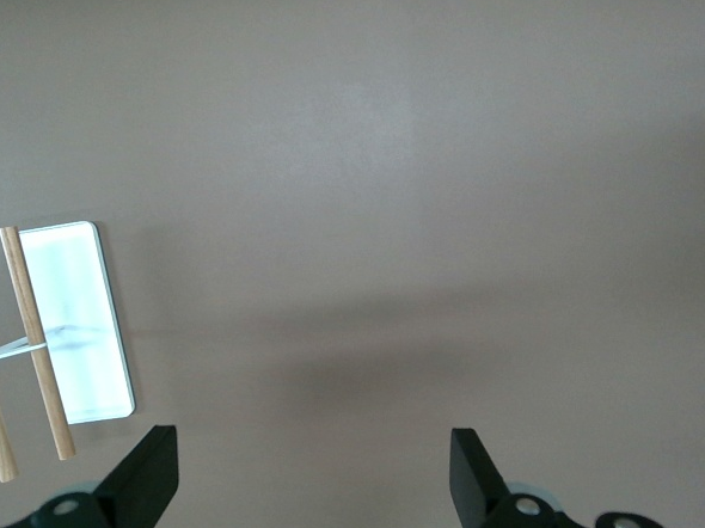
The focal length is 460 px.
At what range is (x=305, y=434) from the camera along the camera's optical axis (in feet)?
1.85

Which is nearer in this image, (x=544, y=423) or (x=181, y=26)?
(x=181, y=26)

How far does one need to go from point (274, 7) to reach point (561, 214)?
38.9cm

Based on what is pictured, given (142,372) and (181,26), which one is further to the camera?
(142,372)

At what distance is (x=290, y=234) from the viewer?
20.91 inches

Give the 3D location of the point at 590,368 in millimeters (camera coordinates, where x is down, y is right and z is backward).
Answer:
(122, 279, -544)

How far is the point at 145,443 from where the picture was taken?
0.13m

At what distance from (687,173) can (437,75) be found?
0.969 ft

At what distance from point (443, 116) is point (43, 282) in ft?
1.66

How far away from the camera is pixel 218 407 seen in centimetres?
56.3

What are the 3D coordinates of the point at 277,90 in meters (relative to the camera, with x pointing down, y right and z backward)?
(-0.192, -0.083, -0.509)

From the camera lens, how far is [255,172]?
1.713 feet

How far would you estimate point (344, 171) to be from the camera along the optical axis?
519 mm

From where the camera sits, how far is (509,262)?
529mm

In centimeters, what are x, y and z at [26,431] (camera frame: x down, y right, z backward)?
(21.2, -41.2, -57.4)

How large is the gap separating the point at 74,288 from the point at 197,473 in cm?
27.3

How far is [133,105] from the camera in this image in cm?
51.5

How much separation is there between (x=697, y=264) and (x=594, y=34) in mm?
280

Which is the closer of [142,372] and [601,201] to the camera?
[601,201]

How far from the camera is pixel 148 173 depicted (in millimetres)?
525

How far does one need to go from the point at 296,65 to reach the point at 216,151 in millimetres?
130
